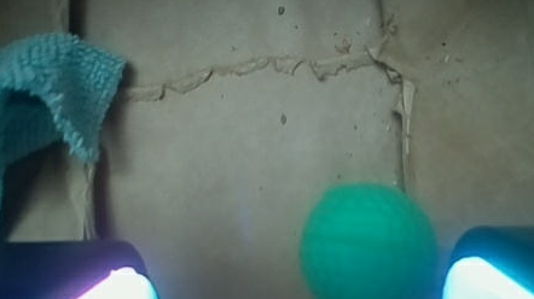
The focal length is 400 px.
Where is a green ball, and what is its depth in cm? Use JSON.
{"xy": [369, 244], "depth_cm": 10.2}
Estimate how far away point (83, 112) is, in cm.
11.0
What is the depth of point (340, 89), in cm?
13.7
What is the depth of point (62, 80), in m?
0.102
